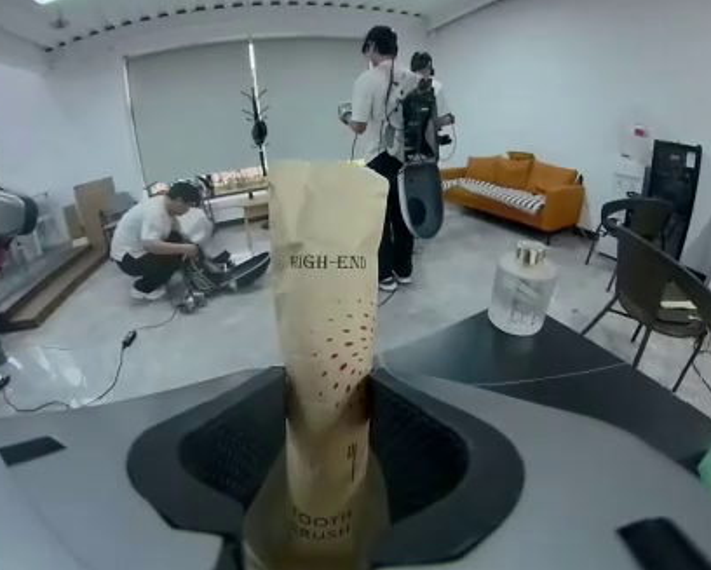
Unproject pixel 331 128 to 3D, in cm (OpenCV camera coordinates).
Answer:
(-31.2, -220.5, 328.0)

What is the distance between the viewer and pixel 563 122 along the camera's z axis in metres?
1.985

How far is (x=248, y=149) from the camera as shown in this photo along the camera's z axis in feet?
10.014

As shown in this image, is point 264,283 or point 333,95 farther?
point 333,95

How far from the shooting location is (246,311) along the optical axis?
5.424ft

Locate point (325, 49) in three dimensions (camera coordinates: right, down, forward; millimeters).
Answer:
(-364, -3135, 2662)

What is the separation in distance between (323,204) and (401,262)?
1.735 metres

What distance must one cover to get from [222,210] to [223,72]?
6.010 feet

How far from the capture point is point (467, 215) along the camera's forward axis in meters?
3.054

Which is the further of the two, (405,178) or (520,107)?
(520,107)

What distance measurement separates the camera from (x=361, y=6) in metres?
2.302

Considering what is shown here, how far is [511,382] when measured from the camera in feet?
0.795

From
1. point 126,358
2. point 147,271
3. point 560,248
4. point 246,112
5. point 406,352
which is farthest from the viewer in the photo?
point 246,112

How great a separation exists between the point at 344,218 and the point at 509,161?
3.381 meters

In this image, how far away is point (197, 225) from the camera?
2175mm

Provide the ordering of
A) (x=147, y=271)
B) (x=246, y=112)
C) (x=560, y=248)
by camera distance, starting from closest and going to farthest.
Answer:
1. (x=147, y=271)
2. (x=560, y=248)
3. (x=246, y=112)

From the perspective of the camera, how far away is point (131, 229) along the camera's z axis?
151.2cm

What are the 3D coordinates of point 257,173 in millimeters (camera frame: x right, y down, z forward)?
(-1366, -1524, 3262)

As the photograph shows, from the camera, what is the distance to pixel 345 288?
0.318 feet

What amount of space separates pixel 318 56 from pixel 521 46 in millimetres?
2559

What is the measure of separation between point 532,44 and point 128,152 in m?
5.071

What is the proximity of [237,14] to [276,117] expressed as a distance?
146.1 cm
